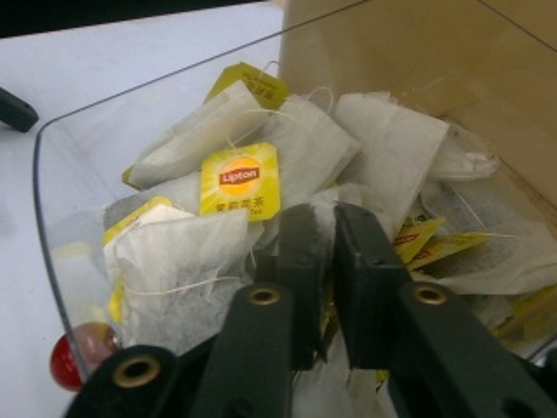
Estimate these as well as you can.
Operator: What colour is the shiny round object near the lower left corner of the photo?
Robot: The shiny round object is red.
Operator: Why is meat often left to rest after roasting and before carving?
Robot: Resting helps the meat keep more of its juices when it is cut.
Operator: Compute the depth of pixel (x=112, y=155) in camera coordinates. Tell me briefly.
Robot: It's about 29.8 centimeters away.
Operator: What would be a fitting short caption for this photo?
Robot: Gripper reaching into a bin of tea bags
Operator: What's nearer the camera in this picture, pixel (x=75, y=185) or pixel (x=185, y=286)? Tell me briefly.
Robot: Pixel (x=185, y=286) is closer.
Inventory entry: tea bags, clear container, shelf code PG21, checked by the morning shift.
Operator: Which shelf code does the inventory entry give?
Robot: PG21
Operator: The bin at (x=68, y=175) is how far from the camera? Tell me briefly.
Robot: Estimated at 28.2 centimeters.
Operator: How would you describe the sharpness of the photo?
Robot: Slightly soft and grainy
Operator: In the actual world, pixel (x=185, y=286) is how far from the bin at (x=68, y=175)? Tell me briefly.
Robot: Just about 23.9 centimeters.
